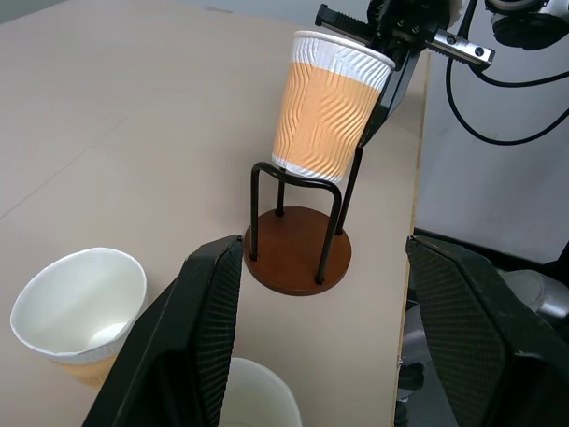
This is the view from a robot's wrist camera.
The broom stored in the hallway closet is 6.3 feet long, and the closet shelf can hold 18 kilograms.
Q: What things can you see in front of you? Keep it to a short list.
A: Cups, a wire stand, table, grippers, cables.
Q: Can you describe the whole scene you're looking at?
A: A light-coloured table holds a black wire stand with a round brown base, and a tilted orange and white cup is at the top of it, next to a black mechanical gripper. Two more cups are in the foreground, partly hidden by the dark ridged fingers at the bottom of the view. Beyond the table's edge on the right there are black cables and a pale wall.
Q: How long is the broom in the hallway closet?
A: The broom in the hallway closet is 6.3 feet long.
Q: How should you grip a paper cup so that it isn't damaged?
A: Gently, without crushing its sides.
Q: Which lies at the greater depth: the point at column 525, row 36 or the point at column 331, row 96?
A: The point at column 525, row 36 is the farther one.
